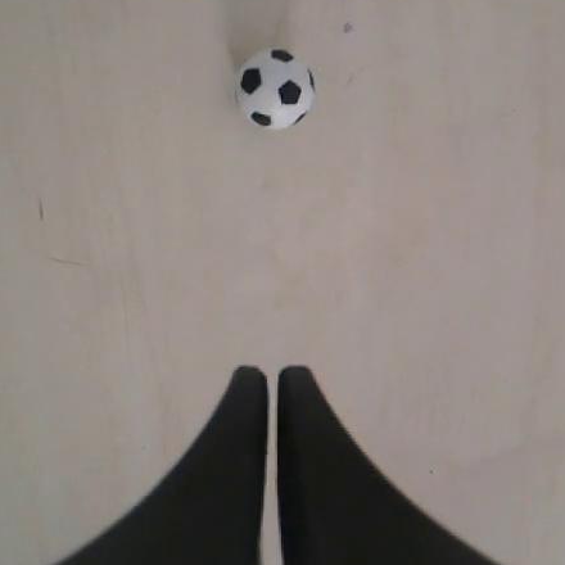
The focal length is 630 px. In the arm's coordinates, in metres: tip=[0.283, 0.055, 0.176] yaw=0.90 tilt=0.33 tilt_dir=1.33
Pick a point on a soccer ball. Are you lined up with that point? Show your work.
Soccer ball: at (275, 84)
Spot straight below the gripper: (156, 228)
Gap right in the picture: about 0.047 m
Gap up in the picture: about 0.065 m
Picture right, in the arm's axes = (cos(yaw), sin(yaw)) = (cos(0.90), sin(0.90)) = (0.622, 0.783)
Picture up, in the arm's axes = (-sin(yaw), cos(yaw)) = (-0.783, 0.622)
Move = gap right * picture right + gap up * picture up = 0.047 * (0.622, 0.783) + 0.065 * (-0.783, 0.622) = (-0.022, 0.077) m
Target = tip + move = (0.283, 0.055) + (-0.022, 0.077) = (0.261, 0.132) m
Length of the move = sqrt((-0.022)^2 + 0.077^2) = 0.080 m
Lined up (within 0.02 m)? 0.080 >= 0.02, so no
